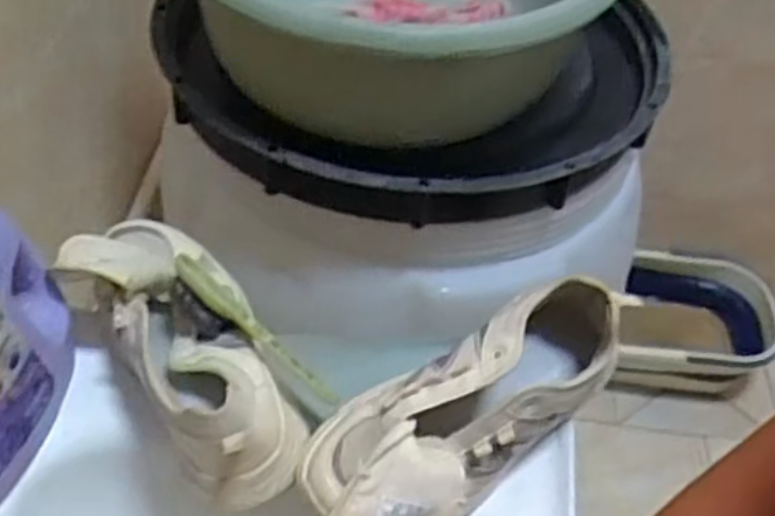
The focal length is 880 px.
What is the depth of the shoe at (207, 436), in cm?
62.3
